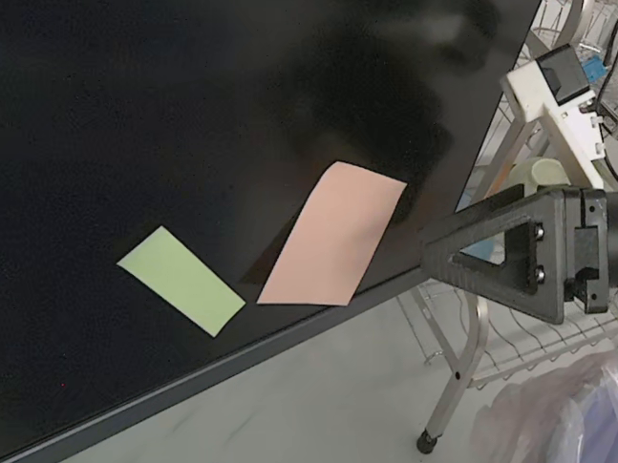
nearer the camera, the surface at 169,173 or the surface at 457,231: The surface at 169,173
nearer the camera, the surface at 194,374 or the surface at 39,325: The surface at 39,325
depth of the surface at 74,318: 0.29 metres
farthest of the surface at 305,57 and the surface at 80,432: The surface at 80,432
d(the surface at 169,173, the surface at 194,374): 0.12 metres
